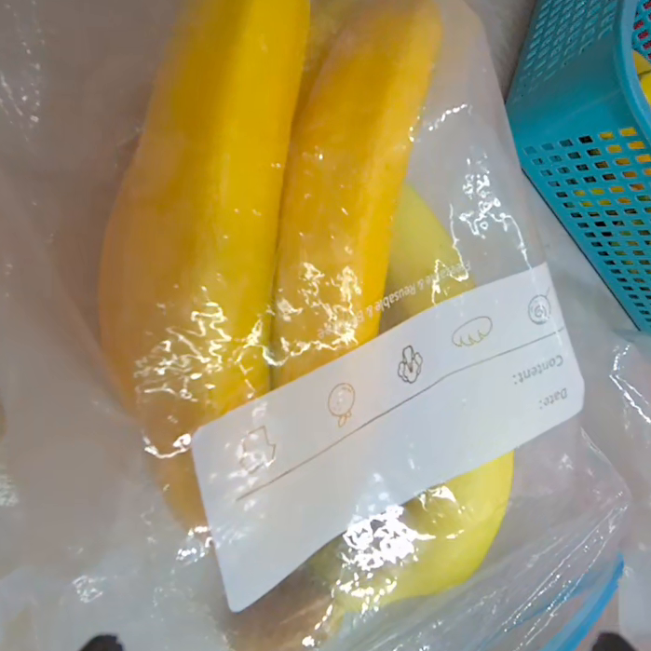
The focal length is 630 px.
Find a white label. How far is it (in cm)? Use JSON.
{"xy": [468, 380], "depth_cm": 19.2}
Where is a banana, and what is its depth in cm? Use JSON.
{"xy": [196, 213], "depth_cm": 15.0}
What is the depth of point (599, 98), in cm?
35.1
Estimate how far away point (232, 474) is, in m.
0.153
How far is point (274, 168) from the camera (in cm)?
16.4
